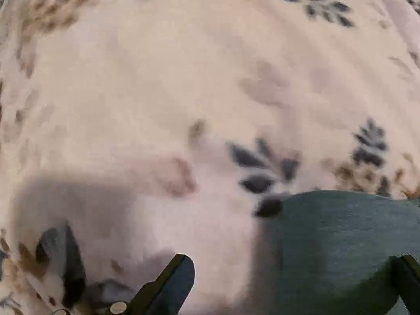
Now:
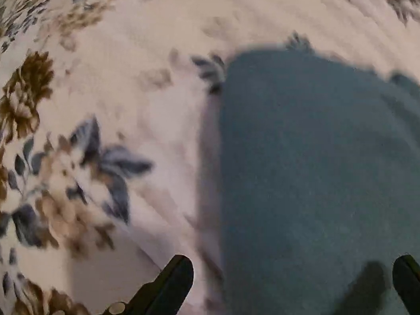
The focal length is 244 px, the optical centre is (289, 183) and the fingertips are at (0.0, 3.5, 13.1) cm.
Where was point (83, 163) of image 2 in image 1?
[66, 297]
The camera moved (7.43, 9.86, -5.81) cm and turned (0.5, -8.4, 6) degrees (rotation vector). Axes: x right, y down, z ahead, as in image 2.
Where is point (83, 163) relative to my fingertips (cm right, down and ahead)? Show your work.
In image 1: (66, 297)
Lens distortion: too large to triangulate
Depth by eye ≈ 16.2 cm
Right of the camera ≈ -18.6 cm
Down from the camera ≈ -1.8 cm
Offset = (right, down, depth) − fingertips = (-18.6, -1.8, 16.2) − (0.0, 3.5, 13.1) = (-18.6, -5.3, 3.1) cm
Is that point where the fingertips would close? no
